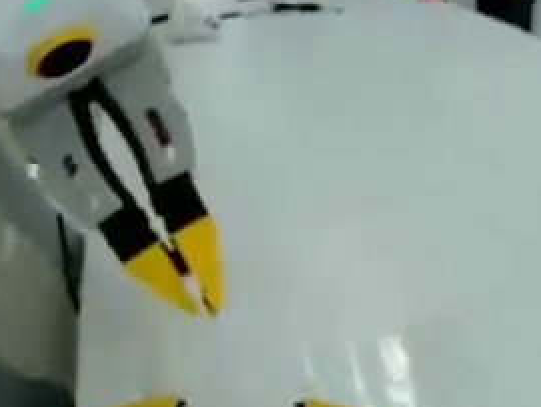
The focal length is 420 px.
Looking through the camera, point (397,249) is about 34.3 cm away.
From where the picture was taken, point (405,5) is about 123.2 cm away.
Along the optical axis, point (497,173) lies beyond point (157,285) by 24.8 cm.
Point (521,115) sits 56.6 cm from the camera.
